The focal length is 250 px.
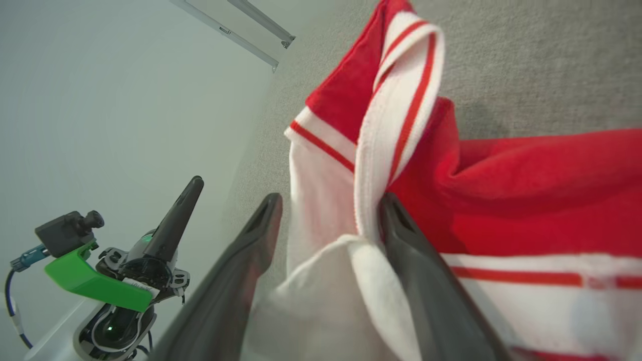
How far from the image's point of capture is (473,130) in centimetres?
14.4

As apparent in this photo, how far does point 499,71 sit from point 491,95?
0.015 meters

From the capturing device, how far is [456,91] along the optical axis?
166 millimetres

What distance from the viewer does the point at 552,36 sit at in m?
0.119

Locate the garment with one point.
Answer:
(402,100)

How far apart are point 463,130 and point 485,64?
4.6cm

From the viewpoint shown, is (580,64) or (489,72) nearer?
(580,64)

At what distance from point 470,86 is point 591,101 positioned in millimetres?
69

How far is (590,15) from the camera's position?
106 mm

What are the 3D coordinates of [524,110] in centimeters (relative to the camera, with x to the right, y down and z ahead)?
(10.2, -3.4, 12.0)

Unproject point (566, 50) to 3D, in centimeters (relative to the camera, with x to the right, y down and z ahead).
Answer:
(11.6, -6.0, 11.1)

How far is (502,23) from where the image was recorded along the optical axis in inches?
6.03

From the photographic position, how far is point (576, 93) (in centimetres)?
10.1

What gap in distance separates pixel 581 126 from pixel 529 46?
0.061m

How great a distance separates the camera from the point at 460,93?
163 mm

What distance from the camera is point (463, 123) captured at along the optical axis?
0.499 feet
